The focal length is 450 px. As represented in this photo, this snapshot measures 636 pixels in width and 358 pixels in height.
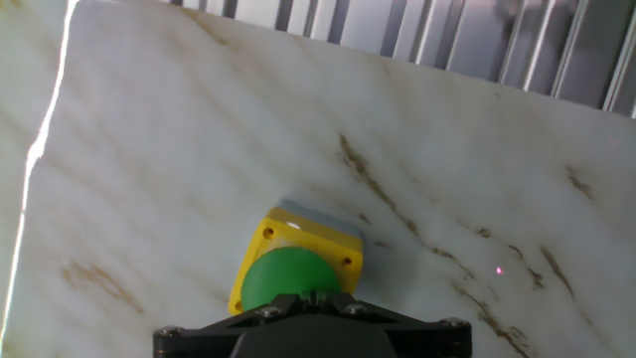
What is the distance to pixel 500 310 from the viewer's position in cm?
34.8

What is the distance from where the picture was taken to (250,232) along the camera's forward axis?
1.155 feet

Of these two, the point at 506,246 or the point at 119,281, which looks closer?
the point at 506,246

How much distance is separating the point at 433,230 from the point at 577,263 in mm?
109

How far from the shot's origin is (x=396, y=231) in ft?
1.132

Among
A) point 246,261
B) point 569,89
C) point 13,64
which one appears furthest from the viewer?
point 13,64

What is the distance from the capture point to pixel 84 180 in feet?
1.165

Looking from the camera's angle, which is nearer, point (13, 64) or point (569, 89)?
point (569, 89)

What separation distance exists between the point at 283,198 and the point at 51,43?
0.212 metres

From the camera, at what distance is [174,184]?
351 mm

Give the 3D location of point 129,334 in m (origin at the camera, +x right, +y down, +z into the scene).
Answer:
(-0.157, 0.131, 0.370)

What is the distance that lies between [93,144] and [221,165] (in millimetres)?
101

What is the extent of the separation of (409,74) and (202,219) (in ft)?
0.635

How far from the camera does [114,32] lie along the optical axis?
33.9cm

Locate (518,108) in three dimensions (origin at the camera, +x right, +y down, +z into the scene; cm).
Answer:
(14.3, -4.8, 32.8)

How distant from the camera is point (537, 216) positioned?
1.104 ft

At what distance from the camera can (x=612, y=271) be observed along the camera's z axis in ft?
1.109

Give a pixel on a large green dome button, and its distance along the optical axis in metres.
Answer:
[289, 280], 0.259 metres
